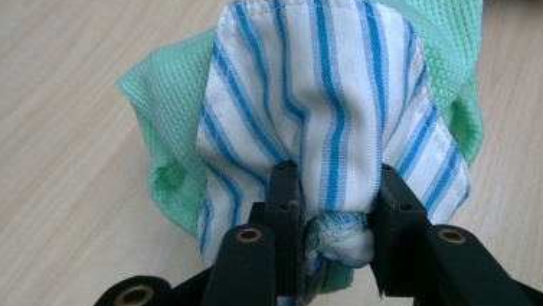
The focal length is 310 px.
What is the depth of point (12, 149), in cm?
20.0
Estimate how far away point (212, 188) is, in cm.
11.6
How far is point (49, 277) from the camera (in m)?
0.177
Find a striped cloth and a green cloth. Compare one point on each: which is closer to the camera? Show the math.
Striped cloth: pixel (320, 98), depth ≈ 8.6 cm
Green cloth: pixel (163, 85), depth ≈ 10.9 cm
Depths: 8.6 < 10.9
Answer: striped cloth
